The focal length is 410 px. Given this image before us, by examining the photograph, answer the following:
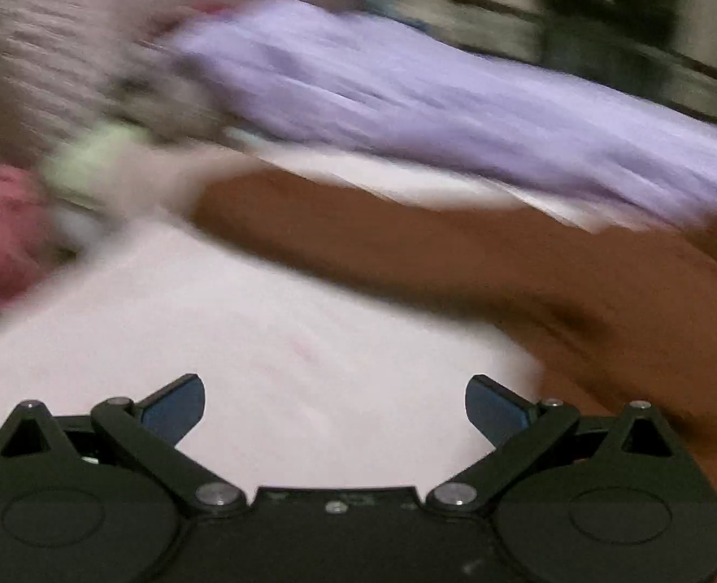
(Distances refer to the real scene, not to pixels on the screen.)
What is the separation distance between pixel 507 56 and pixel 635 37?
4.661 feet

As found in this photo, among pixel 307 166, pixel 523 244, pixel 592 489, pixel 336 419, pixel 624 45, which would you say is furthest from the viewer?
pixel 624 45

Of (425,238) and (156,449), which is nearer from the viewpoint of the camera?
(156,449)

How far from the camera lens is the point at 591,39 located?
7.700ft

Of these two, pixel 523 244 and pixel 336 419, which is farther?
pixel 523 244

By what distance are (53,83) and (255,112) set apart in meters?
0.61

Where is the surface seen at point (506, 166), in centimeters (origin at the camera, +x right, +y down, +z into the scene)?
(22.6, -18.7, 56.2)

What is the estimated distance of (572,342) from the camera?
279mm

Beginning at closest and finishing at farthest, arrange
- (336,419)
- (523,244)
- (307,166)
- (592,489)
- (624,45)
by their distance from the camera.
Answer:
(592,489), (336,419), (523,244), (307,166), (624,45)

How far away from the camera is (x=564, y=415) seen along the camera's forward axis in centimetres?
8.6

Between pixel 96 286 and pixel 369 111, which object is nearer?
pixel 96 286

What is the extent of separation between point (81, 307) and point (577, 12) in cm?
354.9

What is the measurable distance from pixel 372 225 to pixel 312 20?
77.6 centimetres

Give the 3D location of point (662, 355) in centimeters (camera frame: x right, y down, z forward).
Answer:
(23.4, 5.1, 24.3)

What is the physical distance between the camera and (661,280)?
31.3 cm

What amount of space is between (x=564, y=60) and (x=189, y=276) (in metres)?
3.40

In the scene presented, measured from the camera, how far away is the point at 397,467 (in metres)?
0.22

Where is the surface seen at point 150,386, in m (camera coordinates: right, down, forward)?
(-0.152, 0.070, 0.261)

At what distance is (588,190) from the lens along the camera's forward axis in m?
0.54

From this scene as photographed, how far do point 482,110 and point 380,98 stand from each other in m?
0.18

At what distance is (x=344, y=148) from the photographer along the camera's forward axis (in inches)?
25.08

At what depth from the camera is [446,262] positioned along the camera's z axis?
341 mm

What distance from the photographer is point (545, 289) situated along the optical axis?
11.58 inches
